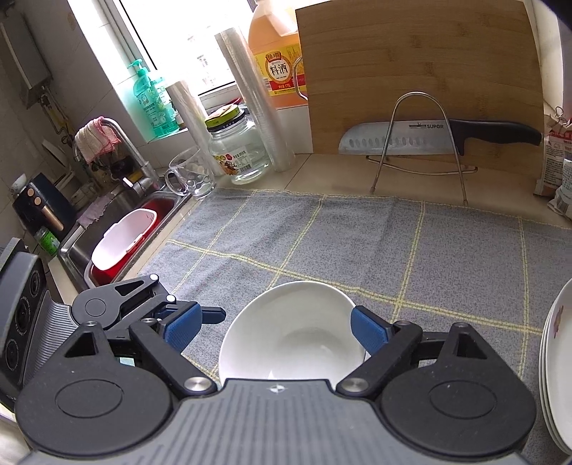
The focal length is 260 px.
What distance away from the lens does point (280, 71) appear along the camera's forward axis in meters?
0.41

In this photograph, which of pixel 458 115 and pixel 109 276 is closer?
pixel 458 115

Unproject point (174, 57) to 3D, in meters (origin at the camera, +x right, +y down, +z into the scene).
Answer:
(-0.324, -0.591, 0.639)

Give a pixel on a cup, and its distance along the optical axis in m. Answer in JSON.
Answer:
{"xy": [193, 175], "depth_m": 0.517}

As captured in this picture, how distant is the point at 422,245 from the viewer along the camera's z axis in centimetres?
28.1

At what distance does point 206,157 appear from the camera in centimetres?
52.9

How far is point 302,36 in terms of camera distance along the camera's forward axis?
0.31 metres

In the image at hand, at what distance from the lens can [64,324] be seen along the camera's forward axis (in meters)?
0.14

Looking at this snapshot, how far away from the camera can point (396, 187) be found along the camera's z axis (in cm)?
36.4

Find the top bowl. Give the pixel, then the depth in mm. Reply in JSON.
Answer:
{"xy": [286, 333], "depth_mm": 215}

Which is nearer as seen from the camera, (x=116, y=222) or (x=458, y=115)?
(x=458, y=115)

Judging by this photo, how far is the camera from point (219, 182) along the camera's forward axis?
1.901 ft

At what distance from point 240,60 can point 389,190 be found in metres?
0.32

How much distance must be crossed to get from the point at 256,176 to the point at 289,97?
17.1 cm

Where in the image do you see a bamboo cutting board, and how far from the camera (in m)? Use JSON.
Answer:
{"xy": [422, 72], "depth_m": 0.247}

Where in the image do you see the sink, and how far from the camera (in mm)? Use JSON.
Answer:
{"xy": [76, 251], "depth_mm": 806}

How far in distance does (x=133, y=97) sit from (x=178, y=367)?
93.4cm

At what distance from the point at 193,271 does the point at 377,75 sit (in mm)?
393

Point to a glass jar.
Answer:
(236, 154)

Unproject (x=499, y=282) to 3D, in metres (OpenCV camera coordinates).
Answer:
(0.237, 0.040, 0.208)

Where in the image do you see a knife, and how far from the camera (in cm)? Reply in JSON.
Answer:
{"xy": [429, 138], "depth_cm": 27.8}

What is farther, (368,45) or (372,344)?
(368,45)

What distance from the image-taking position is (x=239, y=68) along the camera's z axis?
1.220ft
